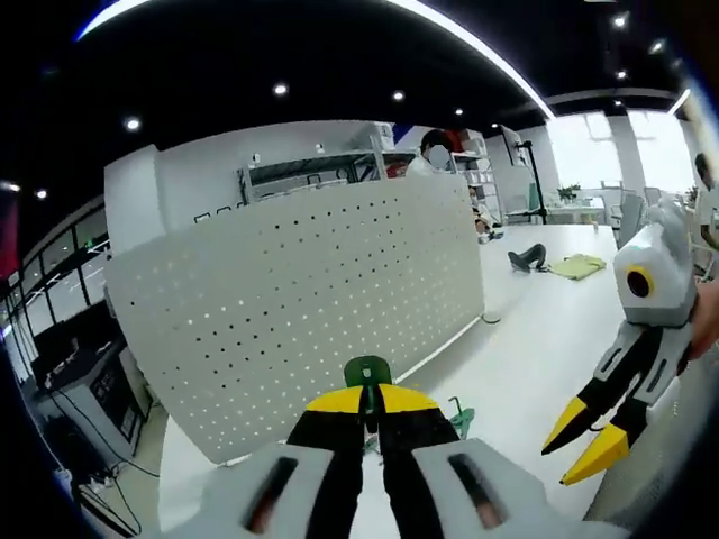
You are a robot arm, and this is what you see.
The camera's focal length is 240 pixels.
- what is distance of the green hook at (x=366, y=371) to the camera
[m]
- Depth: 0.116 m.
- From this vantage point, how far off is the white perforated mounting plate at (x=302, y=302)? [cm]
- Its depth is about 32.4 cm.
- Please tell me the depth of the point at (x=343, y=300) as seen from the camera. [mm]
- That's 359 mm.
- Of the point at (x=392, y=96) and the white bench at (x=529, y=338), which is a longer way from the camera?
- It's the point at (x=392, y=96).
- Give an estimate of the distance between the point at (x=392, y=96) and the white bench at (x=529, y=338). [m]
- Close to 3.714 m.
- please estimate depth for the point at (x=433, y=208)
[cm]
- Roughly 44.9 cm.
